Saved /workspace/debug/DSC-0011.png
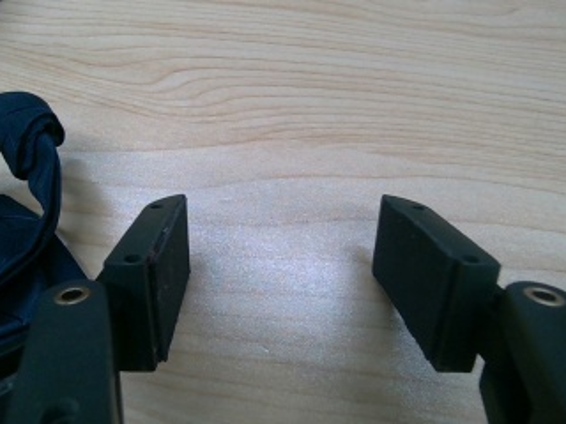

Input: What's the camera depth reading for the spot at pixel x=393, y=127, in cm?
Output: Approx. 13.9 cm.
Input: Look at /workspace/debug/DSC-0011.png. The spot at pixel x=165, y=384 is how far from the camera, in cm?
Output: Approx. 9.2 cm.
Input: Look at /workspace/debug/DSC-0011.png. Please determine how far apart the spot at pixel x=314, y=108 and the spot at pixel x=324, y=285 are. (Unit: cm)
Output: Approx. 6.6 cm.
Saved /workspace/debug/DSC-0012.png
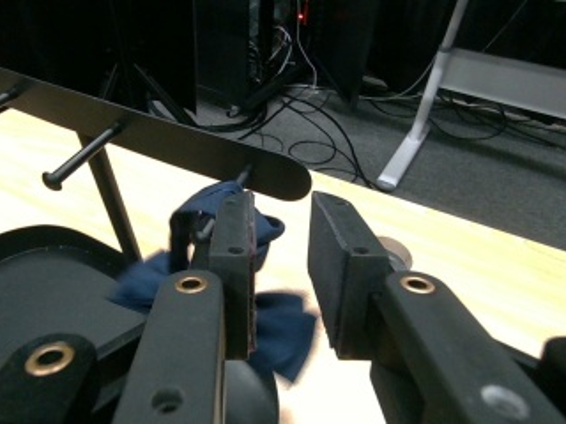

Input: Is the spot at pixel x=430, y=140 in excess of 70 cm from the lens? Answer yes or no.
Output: Yes.
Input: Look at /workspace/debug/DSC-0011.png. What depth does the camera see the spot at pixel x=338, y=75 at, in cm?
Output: Approx. 15.0 cm.
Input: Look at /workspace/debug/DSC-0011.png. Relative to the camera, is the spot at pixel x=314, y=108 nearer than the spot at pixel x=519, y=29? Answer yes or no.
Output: Yes.
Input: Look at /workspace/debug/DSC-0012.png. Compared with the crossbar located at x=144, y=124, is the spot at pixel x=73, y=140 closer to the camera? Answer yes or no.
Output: No.
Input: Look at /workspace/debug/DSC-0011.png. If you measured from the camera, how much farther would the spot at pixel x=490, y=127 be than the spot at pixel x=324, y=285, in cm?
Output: Approx. 3.4 cm.
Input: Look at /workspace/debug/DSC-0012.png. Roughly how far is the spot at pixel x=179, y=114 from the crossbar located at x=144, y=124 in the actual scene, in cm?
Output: Approx. 129.9 cm.
